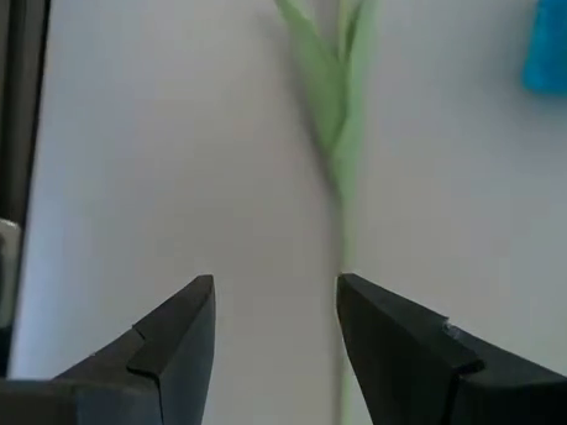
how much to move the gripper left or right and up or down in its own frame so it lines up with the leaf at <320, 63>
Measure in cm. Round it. Move 3 cm to the right and 6 cm up.
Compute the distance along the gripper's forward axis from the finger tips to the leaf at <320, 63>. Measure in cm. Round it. Approx. 10 cm.
